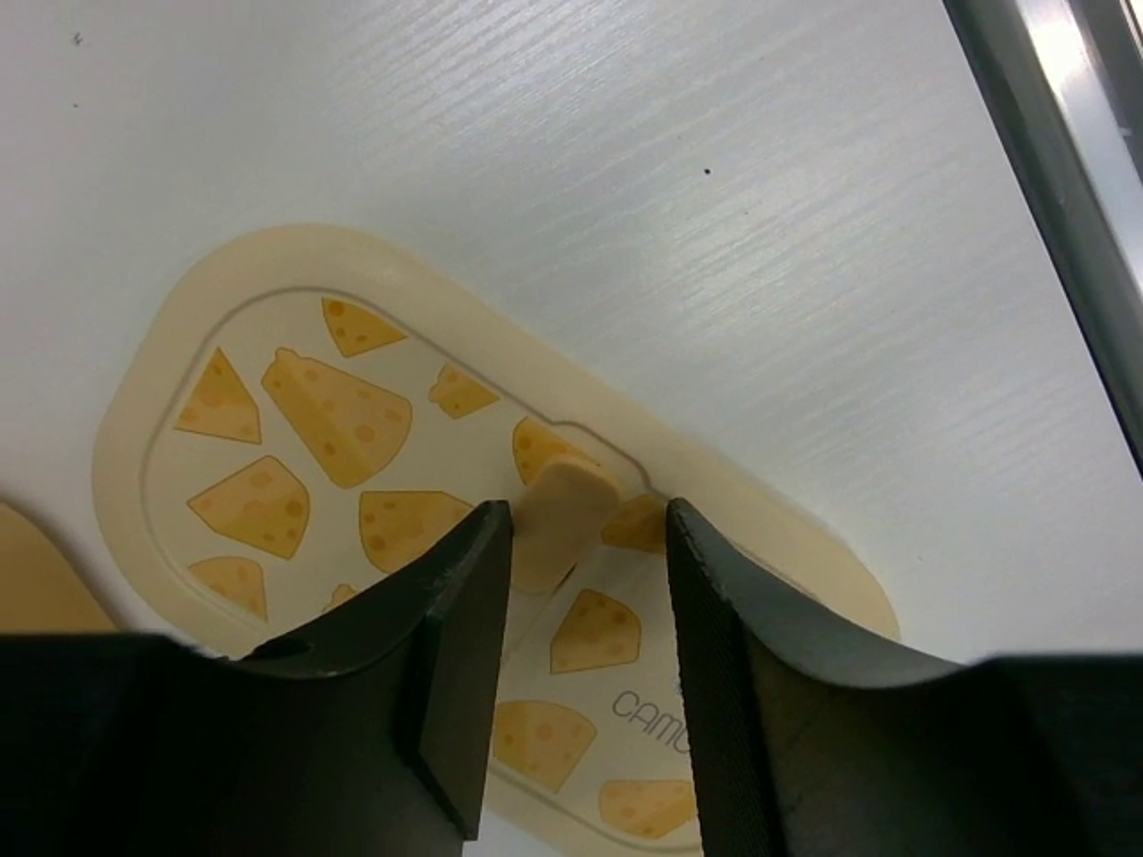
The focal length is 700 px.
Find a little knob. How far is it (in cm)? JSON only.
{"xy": [568, 509], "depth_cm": 15.1}
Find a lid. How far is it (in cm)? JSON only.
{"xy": [288, 411], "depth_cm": 14.9}
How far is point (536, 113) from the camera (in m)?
0.14
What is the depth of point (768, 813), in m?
0.07
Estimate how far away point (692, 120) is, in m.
0.14
